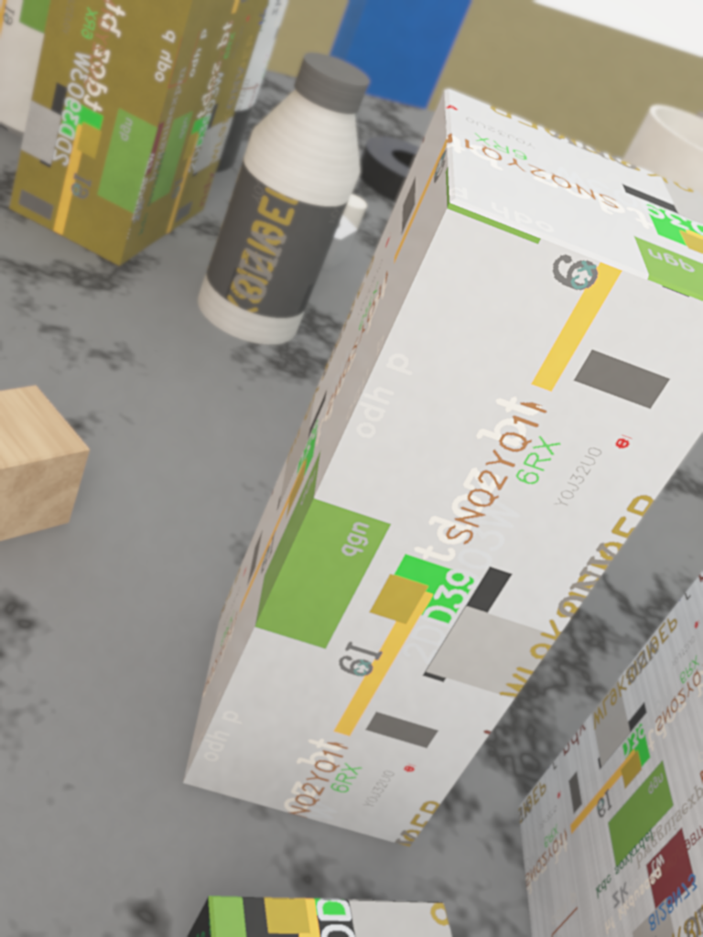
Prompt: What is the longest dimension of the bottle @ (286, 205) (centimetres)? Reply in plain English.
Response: I'd put the bottle @ (286, 205) at 13.1 cm.

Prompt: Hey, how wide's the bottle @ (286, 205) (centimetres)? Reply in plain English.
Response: Around 5.0 cm, I'd say.

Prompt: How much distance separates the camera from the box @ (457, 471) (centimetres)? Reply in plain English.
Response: Roughly 23.8 cm.

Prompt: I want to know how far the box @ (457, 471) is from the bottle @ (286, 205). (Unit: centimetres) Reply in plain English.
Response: Estimated: 26.2 cm.

